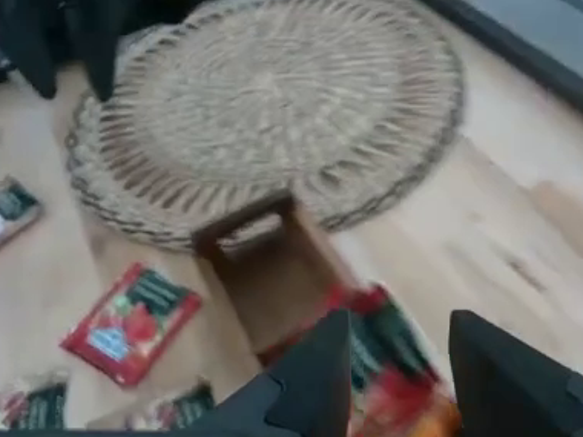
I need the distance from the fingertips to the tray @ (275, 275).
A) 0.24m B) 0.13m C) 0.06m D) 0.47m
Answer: A
